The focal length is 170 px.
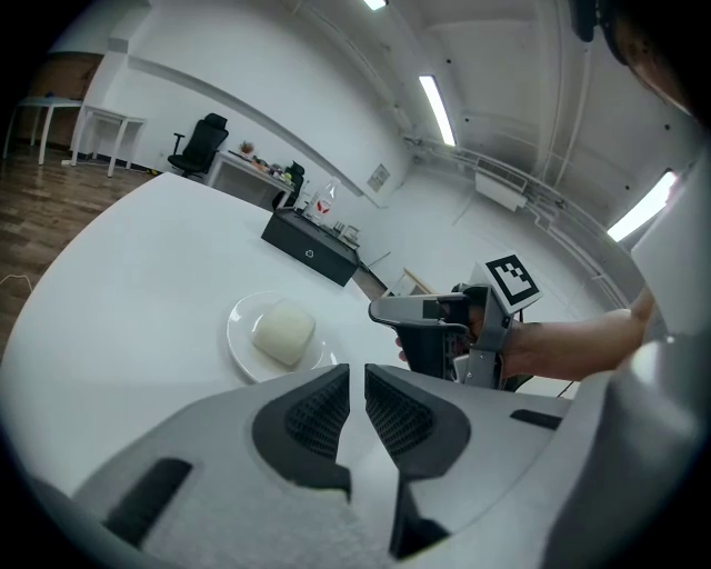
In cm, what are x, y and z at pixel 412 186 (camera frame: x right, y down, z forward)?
(136.2, -228.7, 354.8)

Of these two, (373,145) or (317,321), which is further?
(373,145)

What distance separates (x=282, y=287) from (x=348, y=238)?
12.491 feet

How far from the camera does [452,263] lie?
2852mm

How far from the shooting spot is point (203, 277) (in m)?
0.169

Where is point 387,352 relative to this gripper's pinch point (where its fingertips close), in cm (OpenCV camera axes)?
(5.3, 8.0, 19.1)

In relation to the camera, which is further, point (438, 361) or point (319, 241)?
point (319, 241)

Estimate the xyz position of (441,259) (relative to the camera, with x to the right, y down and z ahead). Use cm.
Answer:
(165.4, -43.9, 299.2)

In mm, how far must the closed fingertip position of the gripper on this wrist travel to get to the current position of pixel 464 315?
115

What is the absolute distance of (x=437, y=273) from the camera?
9.864ft

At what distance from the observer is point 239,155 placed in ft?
5.806

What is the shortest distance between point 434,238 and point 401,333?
344.9 centimetres

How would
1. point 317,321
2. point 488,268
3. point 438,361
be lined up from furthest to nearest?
1. point 317,321
2. point 438,361
3. point 488,268

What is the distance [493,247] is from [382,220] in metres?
2.464

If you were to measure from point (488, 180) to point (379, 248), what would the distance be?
255.1cm

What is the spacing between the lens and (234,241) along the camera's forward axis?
273 millimetres

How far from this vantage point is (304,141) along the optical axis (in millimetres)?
2131

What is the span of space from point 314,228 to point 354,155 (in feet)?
10.409

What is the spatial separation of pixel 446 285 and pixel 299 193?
10.052ft

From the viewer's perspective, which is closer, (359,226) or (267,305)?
(267,305)

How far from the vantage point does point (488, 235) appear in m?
2.520

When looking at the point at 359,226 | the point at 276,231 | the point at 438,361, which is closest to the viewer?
the point at 438,361

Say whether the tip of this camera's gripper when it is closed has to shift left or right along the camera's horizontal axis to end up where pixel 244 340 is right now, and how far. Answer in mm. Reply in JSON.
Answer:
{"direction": "left", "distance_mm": 121}

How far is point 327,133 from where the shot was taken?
219.6 centimetres

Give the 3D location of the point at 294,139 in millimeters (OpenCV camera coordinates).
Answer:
(-954, -2268, 2096)

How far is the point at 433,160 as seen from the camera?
3.067 meters

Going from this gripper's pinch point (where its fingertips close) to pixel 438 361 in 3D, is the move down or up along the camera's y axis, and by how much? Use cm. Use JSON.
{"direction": "down", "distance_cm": 3.5}
